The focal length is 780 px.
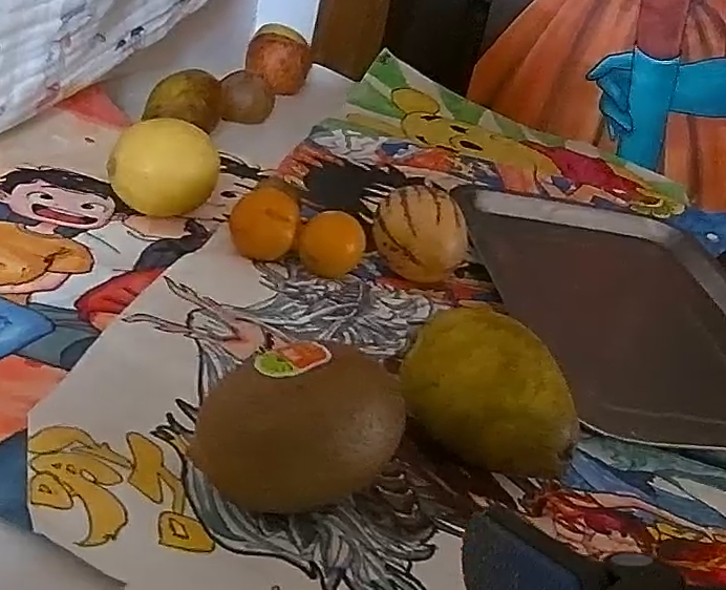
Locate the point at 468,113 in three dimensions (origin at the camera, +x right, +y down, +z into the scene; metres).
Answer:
(0.118, -0.194, 0.827)

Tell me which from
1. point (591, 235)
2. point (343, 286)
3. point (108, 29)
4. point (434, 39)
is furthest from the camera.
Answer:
point (434, 39)

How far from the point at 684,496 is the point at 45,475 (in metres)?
0.25

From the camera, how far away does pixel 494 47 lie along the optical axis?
1020 millimetres

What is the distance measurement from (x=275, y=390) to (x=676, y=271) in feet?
1.37

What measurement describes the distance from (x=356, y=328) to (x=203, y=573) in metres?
0.17

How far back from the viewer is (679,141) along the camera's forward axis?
1058 millimetres

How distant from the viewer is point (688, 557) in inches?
10.54

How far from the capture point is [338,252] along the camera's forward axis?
38.6 cm

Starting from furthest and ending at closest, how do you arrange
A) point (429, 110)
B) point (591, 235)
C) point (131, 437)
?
1. point (429, 110)
2. point (591, 235)
3. point (131, 437)

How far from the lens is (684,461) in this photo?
0.33 metres

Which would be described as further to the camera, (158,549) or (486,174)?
(486,174)

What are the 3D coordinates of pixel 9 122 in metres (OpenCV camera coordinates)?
(-0.191, -0.097, 0.390)

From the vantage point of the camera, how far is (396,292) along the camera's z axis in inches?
15.75

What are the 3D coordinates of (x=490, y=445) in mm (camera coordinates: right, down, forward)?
(45, 51, 262)

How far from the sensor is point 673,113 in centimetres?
104.1

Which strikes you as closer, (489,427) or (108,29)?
(489,427)

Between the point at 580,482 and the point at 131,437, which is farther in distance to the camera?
the point at 580,482

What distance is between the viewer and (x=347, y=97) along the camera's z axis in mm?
764

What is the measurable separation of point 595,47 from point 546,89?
9.4cm

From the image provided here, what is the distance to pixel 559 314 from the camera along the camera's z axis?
43.5cm

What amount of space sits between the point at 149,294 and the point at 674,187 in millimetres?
681

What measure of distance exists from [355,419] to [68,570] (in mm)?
90
